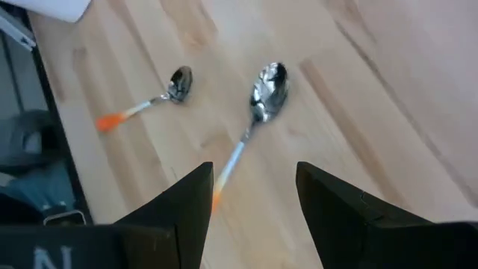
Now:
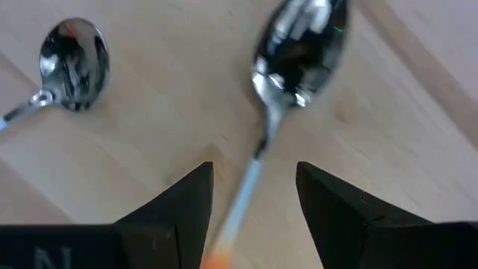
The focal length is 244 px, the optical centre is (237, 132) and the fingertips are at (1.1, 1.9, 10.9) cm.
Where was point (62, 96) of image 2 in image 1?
[173, 95]
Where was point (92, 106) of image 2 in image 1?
[182, 101]
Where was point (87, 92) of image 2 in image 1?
[182, 94]
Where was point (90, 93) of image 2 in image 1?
[183, 95]
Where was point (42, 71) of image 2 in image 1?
[169, 84]
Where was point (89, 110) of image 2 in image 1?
[181, 103]
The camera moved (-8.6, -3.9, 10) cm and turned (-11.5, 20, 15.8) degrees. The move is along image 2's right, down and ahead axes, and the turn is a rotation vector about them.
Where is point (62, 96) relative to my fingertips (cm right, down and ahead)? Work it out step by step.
In image 1: (173, 95)
Lens distortion: small
Without the rotation = (173, 95) rotated by (11.5, -20, -15.8) degrees = (44, 68)
Shift in y = 68 - 96 = -28 px
Pixels from centre = 68 - 132 = -64 px
Depth = (focal length * move down - pixels from centre * move ahead) / shift = (244 * (-3.9) - (-64) * 10) / (-28) = (-951.6 - (-640)) / (-28) = -311.6 / (-28) = 11.1 cm
Right of the camera = (x - centre x) * depth / focal length = (62 - 237) * 11.1 / 244 = -8.0 cm
Down from the camera = (y - centre y) * depth / focal length = (96 - 132) * 11.1 / 244 = -1.6 cm
From the fingertips = (right, down, depth) - fingertips = (-8.0, -1.6, 11.1) - (1.1, 1.9, 10.9) = (-9.1, -3.5, 0.2) cm
Is that point where the fingertips would close? no
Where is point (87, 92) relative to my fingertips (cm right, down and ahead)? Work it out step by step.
In image 1: (182, 94)
Lens distortion: small, but there's too little parallax to triangulate reliably
Estimated depth ~ 11.1 cm
Right of the camera = (x - centre x) * depth / focal length = (87 - 237) * 11.1 / 244 = -6.8 cm
Down from the camera = (y - centre y) * depth / focal length = (92 - 132) * 11.1 / 244 = -1.8 cm
From the fingertips = (right, down, depth) - fingertips = (-6.8, -1.8, 11.1) - (1.1, 1.9, 10.9) = (-7.9, -3.7, 0.2) cm
Is that point where the fingertips would close? no
